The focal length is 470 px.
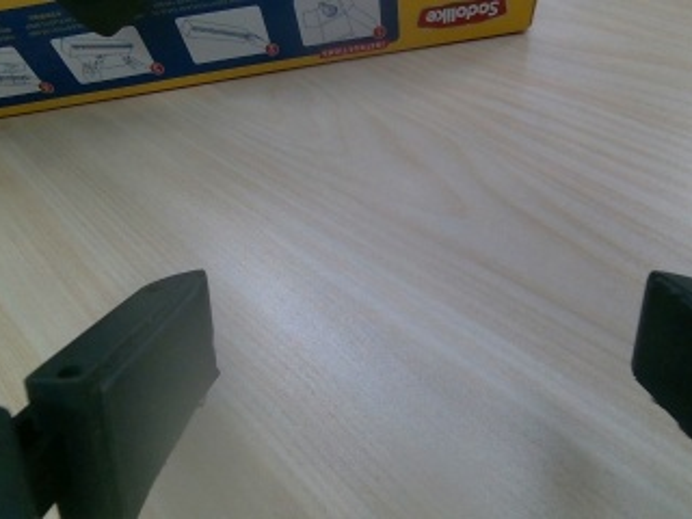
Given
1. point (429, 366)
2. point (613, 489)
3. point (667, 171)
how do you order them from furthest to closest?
point (667, 171) → point (429, 366) → point (613, 489)

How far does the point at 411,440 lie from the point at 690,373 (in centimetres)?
7.2

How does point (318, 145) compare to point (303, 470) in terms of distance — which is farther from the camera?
point (318, 145)

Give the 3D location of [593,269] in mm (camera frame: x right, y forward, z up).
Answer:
(80, 146, -3)

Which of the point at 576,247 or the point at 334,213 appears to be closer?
the point at 576,247

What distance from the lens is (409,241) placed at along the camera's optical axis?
0.163 m

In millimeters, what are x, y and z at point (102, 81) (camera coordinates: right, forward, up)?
(-113, 226, 83)

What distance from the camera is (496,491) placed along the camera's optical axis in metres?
0.116

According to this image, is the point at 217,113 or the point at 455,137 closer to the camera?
the point at 455,137

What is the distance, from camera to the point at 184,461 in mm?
132

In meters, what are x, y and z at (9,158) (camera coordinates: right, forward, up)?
(-0.150, 0.220, 0.045)

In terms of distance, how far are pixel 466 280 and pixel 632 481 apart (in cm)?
7.1

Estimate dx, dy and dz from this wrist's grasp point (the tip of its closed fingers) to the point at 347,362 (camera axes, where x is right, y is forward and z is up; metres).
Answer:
(-0.016, 0.030, -0.024)

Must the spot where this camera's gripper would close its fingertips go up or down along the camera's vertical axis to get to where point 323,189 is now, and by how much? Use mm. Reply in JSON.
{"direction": "up", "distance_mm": 34}

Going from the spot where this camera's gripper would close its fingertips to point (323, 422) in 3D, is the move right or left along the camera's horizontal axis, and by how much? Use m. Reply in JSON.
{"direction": "left", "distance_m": 0.023}

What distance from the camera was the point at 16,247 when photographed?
0.188 meters

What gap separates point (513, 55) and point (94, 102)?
0.203 m

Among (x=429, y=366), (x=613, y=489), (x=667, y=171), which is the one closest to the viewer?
(x=613, y=489)

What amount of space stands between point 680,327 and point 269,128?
173mm

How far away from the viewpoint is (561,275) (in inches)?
5.78

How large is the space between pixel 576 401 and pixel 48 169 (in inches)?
8.83

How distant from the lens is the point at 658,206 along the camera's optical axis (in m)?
0.156

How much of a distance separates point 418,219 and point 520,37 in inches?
4.82

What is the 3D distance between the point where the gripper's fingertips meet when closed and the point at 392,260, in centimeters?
4.9

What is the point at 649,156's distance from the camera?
16.9 centimetres

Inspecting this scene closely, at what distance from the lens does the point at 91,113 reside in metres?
0.232

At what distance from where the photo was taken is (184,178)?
19.7 centimetres
